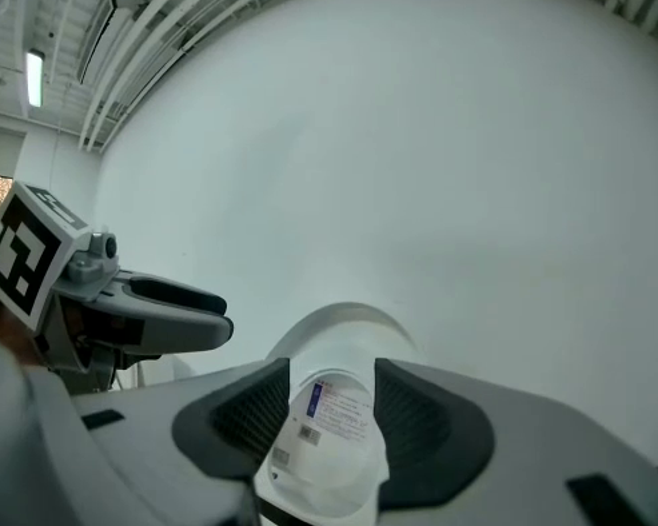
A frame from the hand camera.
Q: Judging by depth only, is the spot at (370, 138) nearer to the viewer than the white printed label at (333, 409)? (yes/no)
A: no
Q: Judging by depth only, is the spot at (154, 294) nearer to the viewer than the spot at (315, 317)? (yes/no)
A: yes
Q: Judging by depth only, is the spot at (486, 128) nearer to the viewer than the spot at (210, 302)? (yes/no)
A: no
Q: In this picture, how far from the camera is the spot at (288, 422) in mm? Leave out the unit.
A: 383
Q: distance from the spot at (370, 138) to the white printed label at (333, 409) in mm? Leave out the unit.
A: 615
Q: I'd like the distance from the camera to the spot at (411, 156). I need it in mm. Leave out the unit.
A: 401
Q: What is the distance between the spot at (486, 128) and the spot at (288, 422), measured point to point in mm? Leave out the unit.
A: 799
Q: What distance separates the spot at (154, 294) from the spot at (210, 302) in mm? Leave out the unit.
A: 55
